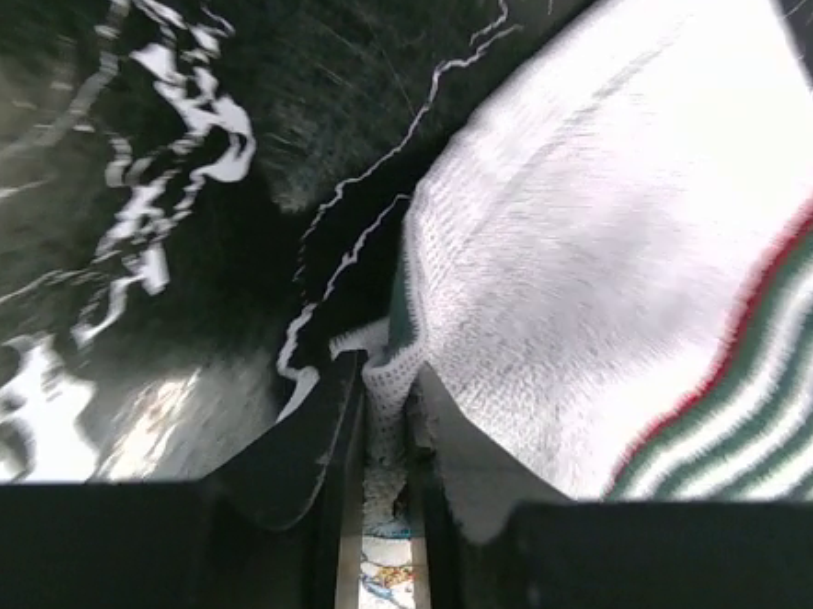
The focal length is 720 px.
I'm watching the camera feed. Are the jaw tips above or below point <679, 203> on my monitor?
Below.

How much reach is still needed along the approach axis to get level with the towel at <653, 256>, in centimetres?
Around 4.7 centimetres.

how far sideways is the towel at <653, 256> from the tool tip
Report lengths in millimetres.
Right by 70 millimetres.

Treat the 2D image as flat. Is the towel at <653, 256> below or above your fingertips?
Above.

